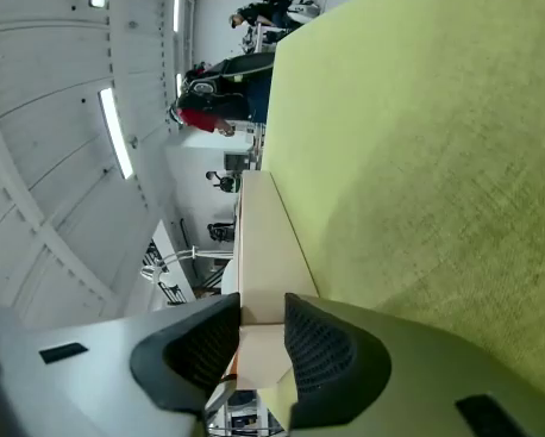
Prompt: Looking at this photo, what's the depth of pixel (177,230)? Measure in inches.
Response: 204.6 in

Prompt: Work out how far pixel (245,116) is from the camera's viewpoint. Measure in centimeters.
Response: 123.9 cm

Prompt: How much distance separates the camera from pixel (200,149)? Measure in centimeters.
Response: 399.1 cm

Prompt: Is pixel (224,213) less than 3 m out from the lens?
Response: Nope

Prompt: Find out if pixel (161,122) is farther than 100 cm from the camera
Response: Yep

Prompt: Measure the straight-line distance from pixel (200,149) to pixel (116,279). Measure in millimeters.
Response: 3304 mm

